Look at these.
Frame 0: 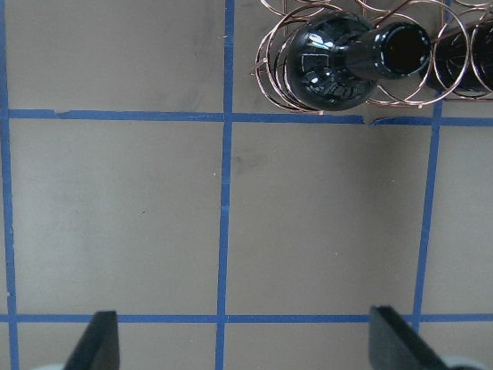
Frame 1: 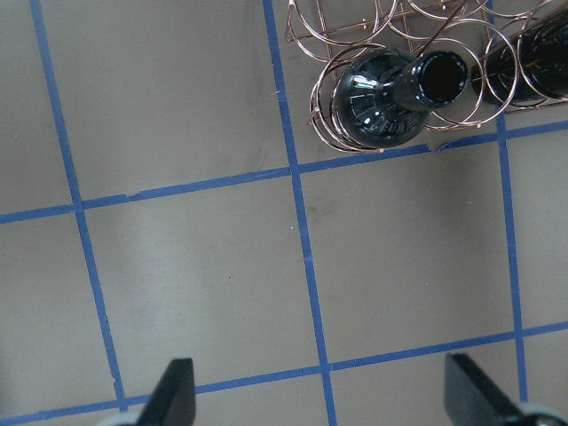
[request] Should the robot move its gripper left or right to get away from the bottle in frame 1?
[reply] left
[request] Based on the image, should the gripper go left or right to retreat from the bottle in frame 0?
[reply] left
